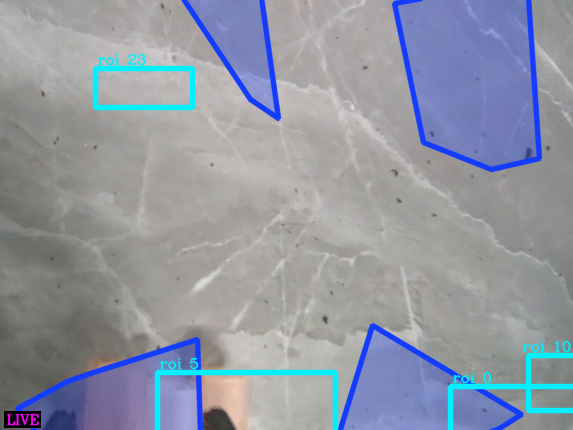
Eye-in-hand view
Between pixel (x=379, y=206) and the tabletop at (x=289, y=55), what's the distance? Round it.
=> 6cm
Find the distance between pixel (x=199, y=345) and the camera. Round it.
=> 13cm
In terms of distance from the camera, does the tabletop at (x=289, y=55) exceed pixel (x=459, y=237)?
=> no
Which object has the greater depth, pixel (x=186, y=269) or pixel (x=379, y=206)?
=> pixel (x=379, y=206)
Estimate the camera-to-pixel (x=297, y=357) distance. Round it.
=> 15cm
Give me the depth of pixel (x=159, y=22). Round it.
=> 13cm
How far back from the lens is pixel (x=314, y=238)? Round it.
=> 16cm
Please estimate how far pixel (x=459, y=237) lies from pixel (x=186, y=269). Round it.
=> 12cm
